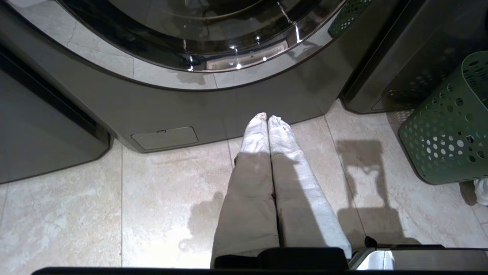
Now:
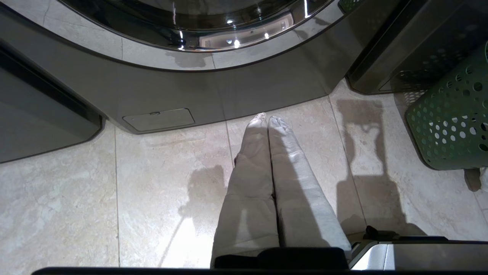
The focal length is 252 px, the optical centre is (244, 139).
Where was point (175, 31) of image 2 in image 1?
[183, 55]
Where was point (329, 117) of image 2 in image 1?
[326, 135]
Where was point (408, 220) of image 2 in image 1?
[408, 235]
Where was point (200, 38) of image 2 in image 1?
[207, 62]
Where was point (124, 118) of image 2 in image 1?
[133, 136]
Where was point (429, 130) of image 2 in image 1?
[421, 145]
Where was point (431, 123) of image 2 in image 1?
[422, 139]
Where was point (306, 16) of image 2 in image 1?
[298, 40]
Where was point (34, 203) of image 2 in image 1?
[41, 220]
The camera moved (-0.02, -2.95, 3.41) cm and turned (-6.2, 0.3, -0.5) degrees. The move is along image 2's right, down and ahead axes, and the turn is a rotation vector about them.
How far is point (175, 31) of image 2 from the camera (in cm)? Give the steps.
Match in image 1: (183, 55)
Lens distortion: small
With the camera's turn undone = (183, 55) rotated by (6.2, -0.3, 0.5) degrees = (180, 23)
Parallax in y = 23 - 31 = -8 px, too small to triangulate
Depth ≈ 37.5 cm
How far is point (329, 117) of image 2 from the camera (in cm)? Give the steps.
Match in image 1: (326, 135)
Lens distortion: small
With the camera's turn undone = (326, 135) rotated by (6.2, -0.3, 0.5) degrees = (325, 108)
Parallax in y = 108 - 117 = -9 px, too small to triangulate
Depth ≈ 76.8 cm
